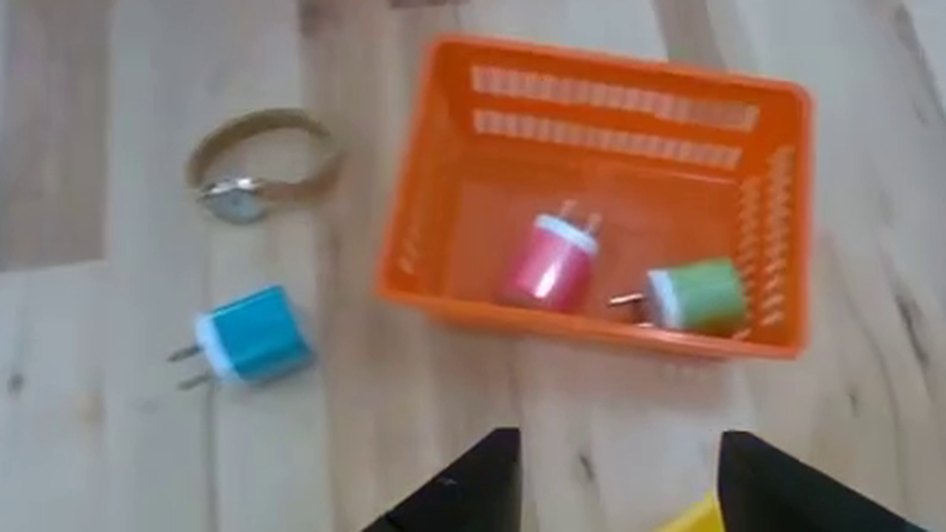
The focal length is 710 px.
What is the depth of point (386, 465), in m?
0.285
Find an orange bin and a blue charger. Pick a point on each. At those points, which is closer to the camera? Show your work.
Orange bin: pixel (668, 145), depth ≈ 31.2 cm
Blue charger: pixel (250, 342), depth ≈ 26.7 cm
Comparison: 26.7 < 31.2
Closer: blue charger
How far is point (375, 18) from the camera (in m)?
0.346
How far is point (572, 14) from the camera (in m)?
0.353
